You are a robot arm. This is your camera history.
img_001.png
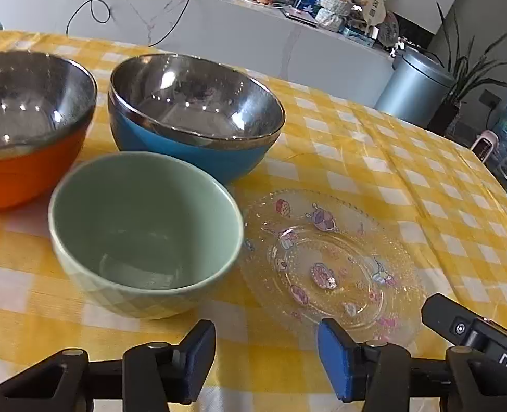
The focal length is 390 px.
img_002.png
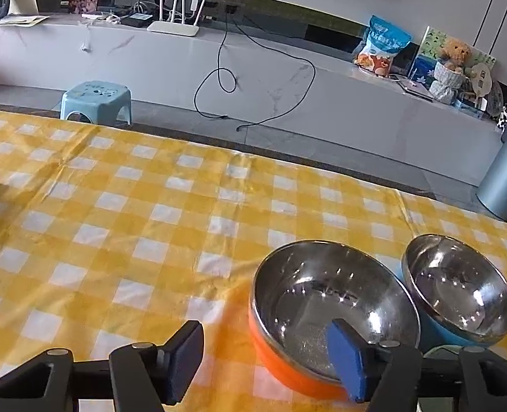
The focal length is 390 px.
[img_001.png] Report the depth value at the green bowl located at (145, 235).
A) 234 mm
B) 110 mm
A
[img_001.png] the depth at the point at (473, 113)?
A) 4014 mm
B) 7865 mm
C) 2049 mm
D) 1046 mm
C
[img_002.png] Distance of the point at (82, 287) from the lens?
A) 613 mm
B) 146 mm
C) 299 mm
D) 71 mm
C
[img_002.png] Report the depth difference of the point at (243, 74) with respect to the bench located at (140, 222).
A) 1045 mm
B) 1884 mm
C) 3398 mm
A
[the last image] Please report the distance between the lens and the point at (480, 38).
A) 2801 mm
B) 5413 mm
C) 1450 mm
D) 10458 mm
C
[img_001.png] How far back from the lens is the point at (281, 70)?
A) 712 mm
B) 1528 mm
B
